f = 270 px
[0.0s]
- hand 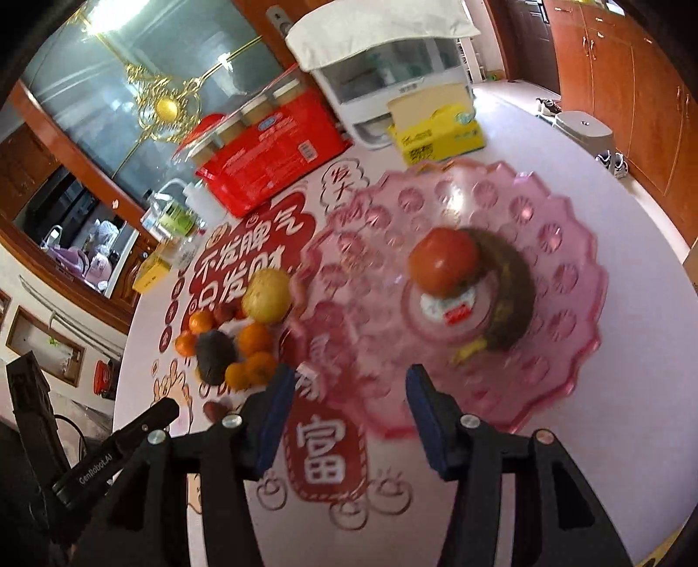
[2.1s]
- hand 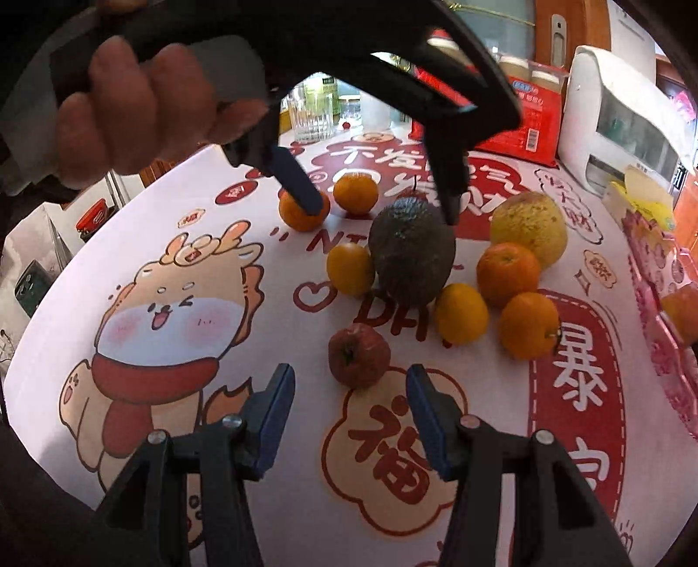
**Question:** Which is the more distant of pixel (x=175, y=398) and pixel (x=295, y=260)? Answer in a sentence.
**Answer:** That would be pixel (x=295, y=260).

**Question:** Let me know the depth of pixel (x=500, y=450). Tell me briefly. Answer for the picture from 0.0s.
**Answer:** 6.0 centimetres from the camera.

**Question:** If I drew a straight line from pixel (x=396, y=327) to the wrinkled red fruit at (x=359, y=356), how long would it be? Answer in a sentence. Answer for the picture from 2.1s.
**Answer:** It's about 4.6 centimetres.

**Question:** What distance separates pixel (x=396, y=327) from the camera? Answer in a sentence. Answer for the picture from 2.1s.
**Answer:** It's roughly 16.1 centimetres from the lens.

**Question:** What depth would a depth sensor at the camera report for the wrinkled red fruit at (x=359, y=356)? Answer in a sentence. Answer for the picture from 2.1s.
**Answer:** I'd estimate 12.3 centimetres.

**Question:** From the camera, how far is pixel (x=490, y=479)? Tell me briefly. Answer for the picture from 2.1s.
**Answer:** Looks like 5.0 centimetres.

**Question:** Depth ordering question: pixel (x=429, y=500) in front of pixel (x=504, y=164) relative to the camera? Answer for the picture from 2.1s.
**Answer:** yes

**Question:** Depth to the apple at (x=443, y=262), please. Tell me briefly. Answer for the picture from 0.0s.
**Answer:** Close to 21.2 centimetres.

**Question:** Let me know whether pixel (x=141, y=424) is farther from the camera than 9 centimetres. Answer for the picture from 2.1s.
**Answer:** yes

